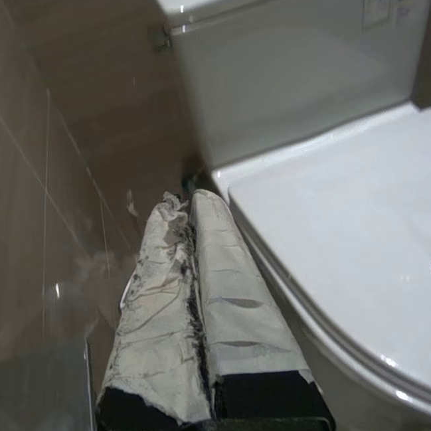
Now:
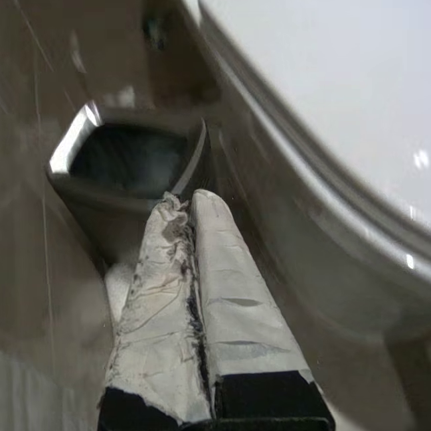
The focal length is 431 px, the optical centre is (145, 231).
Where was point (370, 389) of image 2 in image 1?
out of view
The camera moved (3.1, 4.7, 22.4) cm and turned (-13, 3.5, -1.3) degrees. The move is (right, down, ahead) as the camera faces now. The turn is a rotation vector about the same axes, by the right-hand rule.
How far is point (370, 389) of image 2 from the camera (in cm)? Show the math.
In image 1: out of view, so can't triangulate
Estimated depth ≈ 65.9 cm
